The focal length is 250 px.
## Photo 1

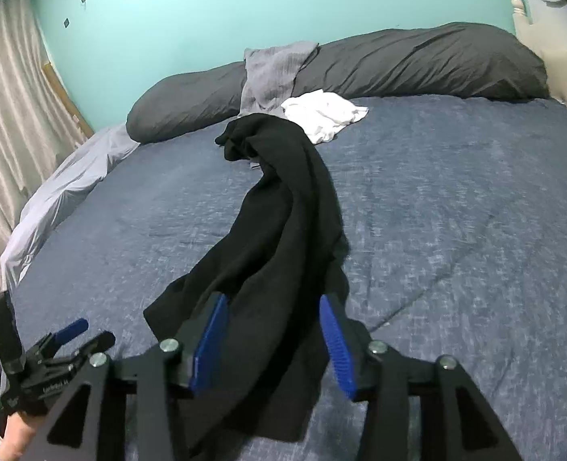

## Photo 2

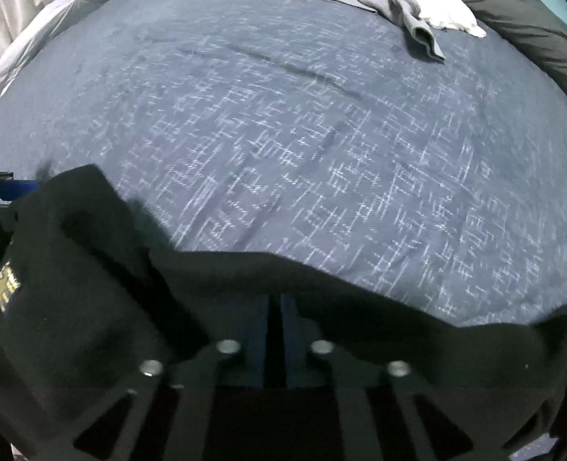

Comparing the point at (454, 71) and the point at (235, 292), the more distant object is the point at (454, 71).
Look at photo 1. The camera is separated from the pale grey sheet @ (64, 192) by seventy-two centimetres.
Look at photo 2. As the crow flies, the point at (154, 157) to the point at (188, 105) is five centimetres.
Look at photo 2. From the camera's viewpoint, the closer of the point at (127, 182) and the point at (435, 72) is the point at (127, 182).
